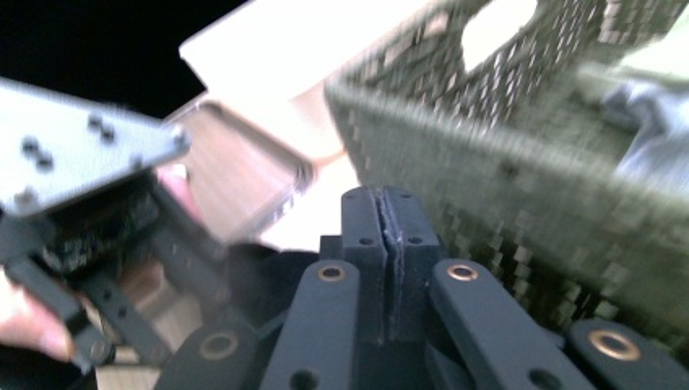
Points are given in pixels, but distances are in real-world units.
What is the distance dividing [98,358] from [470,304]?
0.153 metres

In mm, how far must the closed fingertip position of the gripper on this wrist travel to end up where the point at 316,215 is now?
164

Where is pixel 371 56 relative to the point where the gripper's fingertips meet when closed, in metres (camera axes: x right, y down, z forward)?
(0.004, -0.071, 0.047)

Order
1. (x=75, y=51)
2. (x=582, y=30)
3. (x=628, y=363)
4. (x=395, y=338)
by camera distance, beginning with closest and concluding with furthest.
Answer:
(x=628, y=363) < (x=395, y=338) < (x=582, y=30) < (x=75, y=51)

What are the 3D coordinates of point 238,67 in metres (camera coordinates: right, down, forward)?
(-0.144, -0.175, 0.482)

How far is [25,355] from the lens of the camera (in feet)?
1.393

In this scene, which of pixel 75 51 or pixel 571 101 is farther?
pixel 75 51

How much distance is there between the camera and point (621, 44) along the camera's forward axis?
11.00 inches

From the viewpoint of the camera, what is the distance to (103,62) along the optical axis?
0.886 m

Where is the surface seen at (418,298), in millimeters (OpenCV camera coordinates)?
(17, 24, 81)

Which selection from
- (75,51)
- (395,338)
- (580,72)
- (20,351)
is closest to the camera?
(395,338)

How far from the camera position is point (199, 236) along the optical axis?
0.602 feet

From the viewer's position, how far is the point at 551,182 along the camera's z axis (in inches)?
3.56

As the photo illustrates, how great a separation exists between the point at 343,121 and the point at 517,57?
0.474 feet

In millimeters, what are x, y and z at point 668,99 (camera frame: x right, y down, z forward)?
(182, -53, 196)

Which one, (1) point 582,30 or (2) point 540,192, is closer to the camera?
(2) point 540,192

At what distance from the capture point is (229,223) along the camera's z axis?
30.3 centimetres

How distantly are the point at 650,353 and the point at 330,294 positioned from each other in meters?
0.049

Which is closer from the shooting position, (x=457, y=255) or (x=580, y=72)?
(x=457, y=255)

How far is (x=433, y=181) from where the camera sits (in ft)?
0.442

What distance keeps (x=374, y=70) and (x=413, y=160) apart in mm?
54

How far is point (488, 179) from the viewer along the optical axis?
109 millimetres

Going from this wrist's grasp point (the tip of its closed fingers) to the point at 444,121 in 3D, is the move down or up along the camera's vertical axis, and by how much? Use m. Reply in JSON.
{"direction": "up", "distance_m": 0.032}

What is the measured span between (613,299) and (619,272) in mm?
14

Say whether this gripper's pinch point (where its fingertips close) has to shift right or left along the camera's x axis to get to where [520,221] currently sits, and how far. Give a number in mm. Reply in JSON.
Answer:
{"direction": "right", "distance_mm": 47}

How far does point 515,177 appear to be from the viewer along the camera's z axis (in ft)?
0.326
